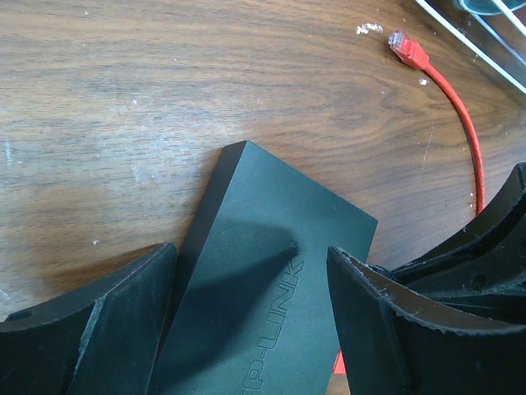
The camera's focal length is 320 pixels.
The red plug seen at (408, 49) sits 229 mm from the camera.
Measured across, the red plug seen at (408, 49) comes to 15 mm.
